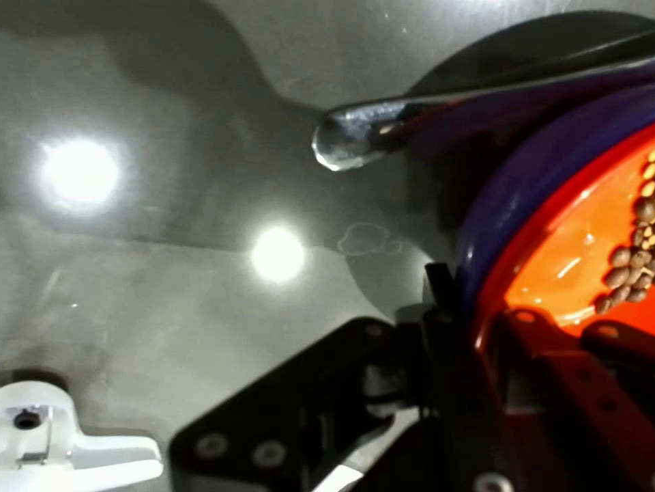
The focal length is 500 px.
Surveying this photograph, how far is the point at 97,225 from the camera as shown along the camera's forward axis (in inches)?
6.65

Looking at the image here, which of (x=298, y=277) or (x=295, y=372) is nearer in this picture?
(x=295, y=372)

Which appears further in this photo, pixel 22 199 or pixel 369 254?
pixel 369 254

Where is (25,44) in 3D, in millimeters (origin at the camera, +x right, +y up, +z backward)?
(-76, 51, -134)

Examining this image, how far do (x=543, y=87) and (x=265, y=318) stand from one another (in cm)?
13.4

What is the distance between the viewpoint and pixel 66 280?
181 mm

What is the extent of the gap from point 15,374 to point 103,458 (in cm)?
5.1

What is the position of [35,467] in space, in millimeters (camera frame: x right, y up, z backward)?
(-110, -84, -200)

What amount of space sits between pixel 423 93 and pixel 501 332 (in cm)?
7.6

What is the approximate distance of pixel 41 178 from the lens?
15.6 cm

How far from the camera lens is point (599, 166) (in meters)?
0.113

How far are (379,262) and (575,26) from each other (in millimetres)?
103

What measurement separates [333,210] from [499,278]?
0.231ft

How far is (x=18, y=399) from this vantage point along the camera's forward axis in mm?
196

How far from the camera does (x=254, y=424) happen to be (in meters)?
0.090

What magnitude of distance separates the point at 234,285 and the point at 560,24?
0.463 feet

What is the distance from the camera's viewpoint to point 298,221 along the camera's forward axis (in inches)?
7.03

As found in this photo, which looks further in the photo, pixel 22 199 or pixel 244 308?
pixel 244 308

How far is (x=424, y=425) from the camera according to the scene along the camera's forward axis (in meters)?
0.094

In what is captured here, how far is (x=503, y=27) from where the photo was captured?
0.144 metres

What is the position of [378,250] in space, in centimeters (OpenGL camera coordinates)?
(2.0, -0.2, -19.2)

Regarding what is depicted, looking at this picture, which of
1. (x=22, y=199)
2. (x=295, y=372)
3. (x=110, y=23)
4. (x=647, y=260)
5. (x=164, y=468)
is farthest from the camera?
(x=647, y=260)

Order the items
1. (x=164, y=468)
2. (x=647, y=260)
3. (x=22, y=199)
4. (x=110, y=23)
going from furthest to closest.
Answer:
(x=647, y=260) → (x=22, y=199) → (x=110, y=23) → (x=164, y=468)
